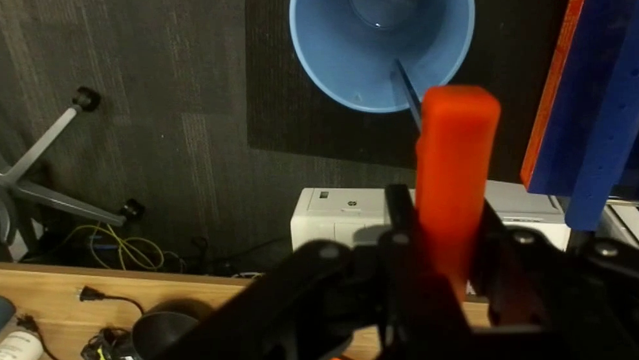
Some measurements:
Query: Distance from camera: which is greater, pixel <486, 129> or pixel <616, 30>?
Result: Pixel <616, 30>.
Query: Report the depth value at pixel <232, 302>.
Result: 4 inches.
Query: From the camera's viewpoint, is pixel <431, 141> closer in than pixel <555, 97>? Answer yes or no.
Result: Yes.
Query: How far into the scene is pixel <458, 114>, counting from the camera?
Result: 5 inches.
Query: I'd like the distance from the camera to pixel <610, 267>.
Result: 4 inches.
